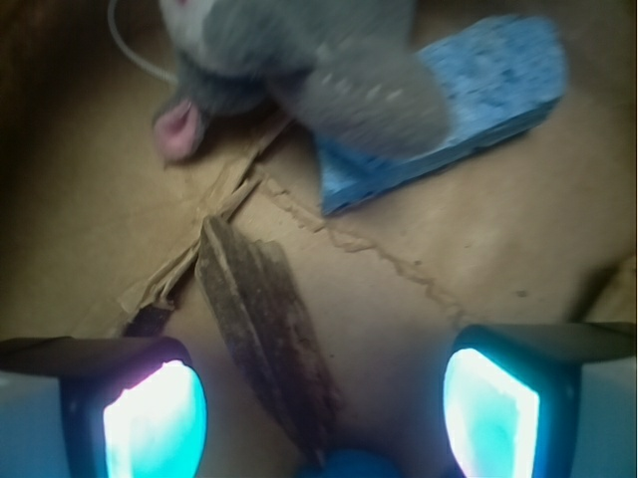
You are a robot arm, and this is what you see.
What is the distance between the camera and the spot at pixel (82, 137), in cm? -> 10.4 cm
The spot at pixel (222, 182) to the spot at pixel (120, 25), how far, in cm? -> 6.7 cm
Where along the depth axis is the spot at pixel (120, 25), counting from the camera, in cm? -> 10.2 cm
